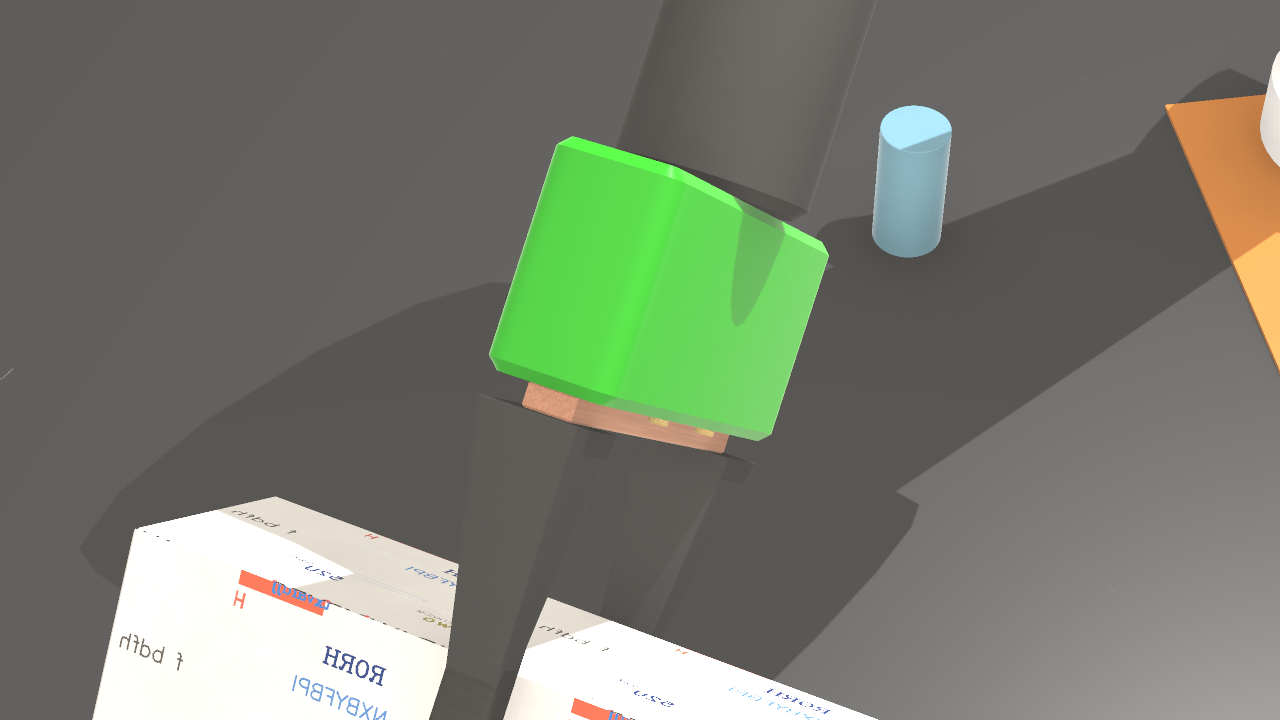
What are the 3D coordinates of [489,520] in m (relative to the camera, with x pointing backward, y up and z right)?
(-0.560, -0.035, -0.033)

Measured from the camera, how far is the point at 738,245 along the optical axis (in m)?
0.596

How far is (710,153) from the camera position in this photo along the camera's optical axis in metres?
0.588

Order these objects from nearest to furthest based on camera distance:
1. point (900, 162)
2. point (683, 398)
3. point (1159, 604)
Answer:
point (683, 398)
point (1159, 604)
point (900, 162)

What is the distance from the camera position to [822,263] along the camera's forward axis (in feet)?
2.158

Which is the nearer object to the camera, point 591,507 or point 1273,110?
point 591,507

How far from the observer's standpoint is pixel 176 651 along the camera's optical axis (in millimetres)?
611

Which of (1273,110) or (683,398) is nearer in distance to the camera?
(683,398)

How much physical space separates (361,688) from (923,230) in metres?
0.407

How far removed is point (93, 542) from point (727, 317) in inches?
13.25

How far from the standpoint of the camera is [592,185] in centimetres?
55.6

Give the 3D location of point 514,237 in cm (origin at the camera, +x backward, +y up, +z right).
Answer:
(-96.0, 4.6, -4.7)

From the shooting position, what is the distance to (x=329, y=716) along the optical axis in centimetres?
59.6

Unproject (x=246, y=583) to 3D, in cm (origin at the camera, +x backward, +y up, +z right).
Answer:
(-60.2, -5.3, -9.3)

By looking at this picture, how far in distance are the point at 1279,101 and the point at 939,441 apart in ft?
0.657

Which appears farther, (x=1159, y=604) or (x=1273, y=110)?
(x=1273, y=110)

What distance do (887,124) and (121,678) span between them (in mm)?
407

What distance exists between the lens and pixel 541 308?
557mm

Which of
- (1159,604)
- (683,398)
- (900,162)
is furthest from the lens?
(900,162)

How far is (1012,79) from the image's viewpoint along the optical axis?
101.9cm

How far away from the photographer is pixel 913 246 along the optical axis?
94.6 centimetres

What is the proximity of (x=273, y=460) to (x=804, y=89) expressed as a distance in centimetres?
35.0

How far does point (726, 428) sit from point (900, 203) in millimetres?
317
